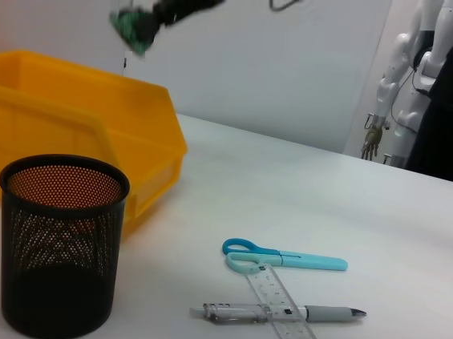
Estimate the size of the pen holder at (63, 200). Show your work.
Actual size ≈ 12.8 cm
Edge pixels: (64, 155), (64, 338)
Size in the image = 338 − 155 = 183 px
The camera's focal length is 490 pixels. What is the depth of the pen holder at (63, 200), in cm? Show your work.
Depth = focal length × actual size / size in the image = 490 × 12.8 / 183 = 34.3 cm
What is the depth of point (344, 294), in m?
0.44
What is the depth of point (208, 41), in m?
0.82
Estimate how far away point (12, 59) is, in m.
0.54
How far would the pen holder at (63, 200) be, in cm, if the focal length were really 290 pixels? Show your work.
Depth = focal length × actual size / size in the image = 290 × 12.8 / 183 = 20.3 cm
